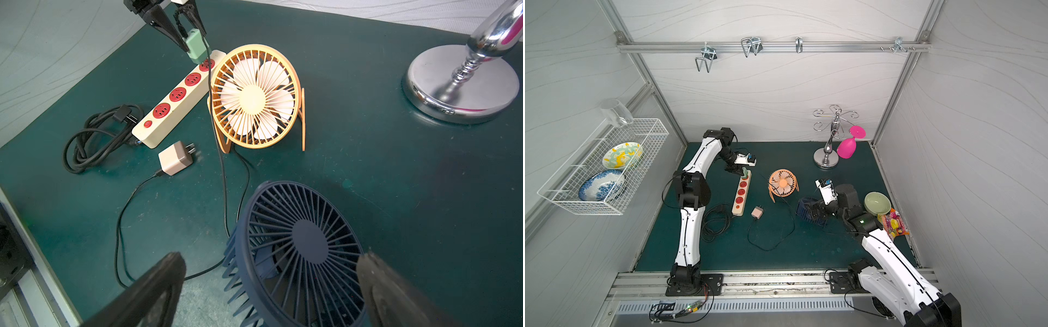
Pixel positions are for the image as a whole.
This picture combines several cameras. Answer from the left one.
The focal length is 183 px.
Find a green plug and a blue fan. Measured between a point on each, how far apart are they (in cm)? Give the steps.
Green plug: at (197, 46), depth ≈ 35.8 cm
Blue fan: at (299, 249), depth ≈ 15.8 cm
Difference in the image plane ≈ 32.2 cm
Depth difference = 35.8 - 15.8 = 20.0 cm
Distance = sqrt(difference in the image plane^2 + depth difference^2) = sqrt(32.2^2 + 20.0^2) = 37.9 cm
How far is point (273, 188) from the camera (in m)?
0.19
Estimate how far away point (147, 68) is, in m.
0.51
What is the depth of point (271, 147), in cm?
32.8
